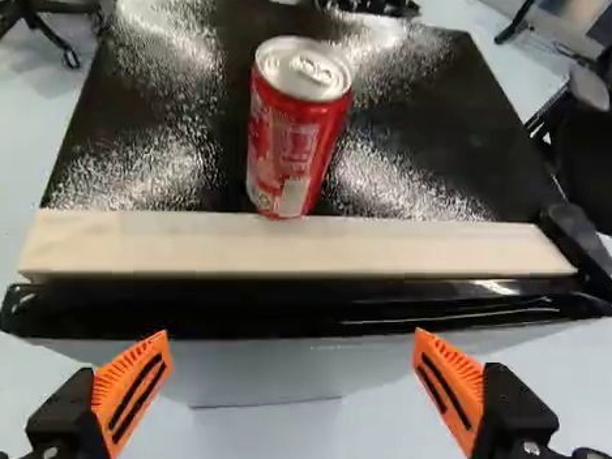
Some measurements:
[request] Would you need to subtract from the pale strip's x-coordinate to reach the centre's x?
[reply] no
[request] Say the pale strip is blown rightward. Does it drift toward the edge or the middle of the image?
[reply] the middle
